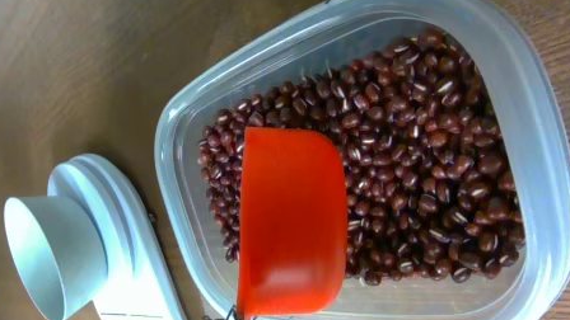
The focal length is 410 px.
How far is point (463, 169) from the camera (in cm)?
13.9
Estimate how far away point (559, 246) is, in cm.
10.0
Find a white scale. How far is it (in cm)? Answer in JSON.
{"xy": [136, 300], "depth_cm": 38.1}
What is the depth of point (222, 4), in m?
0.248
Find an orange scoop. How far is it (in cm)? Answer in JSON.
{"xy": [294, 191], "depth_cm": 10.9}
